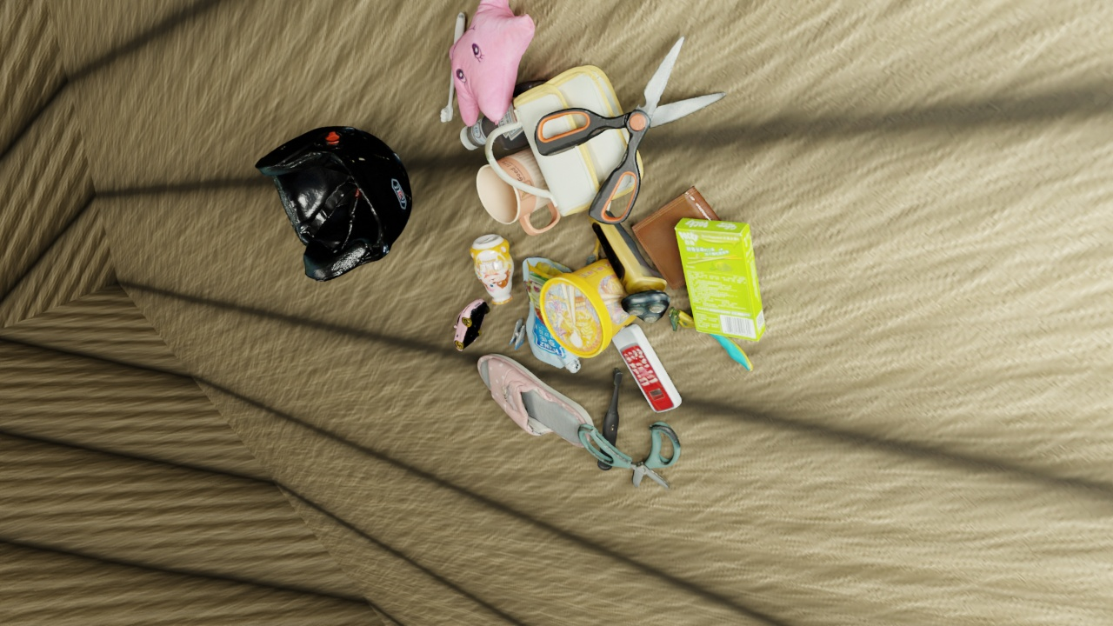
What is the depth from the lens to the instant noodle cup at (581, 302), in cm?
108.4
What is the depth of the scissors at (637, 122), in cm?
91.7
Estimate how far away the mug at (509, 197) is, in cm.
109.1
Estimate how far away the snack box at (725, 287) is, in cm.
94.8
